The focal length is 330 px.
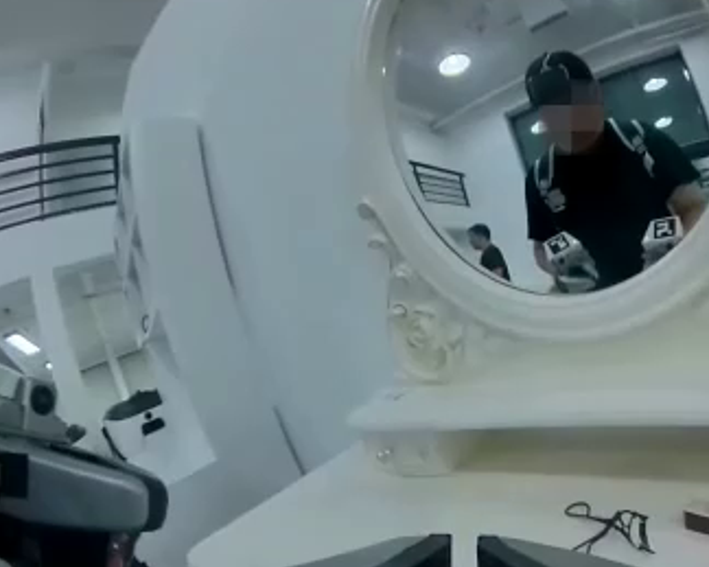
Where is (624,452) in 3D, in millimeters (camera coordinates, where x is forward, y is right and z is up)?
(250, 294, -178)

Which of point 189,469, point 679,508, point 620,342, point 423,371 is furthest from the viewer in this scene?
point 189,469

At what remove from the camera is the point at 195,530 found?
0.859m

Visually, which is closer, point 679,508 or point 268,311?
point 679,508

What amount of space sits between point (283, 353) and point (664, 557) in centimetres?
97.0

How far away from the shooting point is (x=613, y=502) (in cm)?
19.1

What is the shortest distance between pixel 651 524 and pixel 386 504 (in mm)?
309

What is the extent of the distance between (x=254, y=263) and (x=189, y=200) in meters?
0.381

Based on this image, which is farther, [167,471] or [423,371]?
[167,471]

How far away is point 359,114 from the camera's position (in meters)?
0.553

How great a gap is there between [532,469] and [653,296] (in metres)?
0.244

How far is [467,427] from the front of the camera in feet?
1.060

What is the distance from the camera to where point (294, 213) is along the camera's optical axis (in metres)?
0.803

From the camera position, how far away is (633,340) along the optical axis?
0.268 meters

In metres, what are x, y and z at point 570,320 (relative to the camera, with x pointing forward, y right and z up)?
(0.320, 0.239, -0.032)

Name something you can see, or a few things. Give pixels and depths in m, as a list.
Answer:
- curler (607,526): 0.168 m

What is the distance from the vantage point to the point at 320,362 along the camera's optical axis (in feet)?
2.716

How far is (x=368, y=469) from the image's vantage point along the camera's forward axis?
487mm
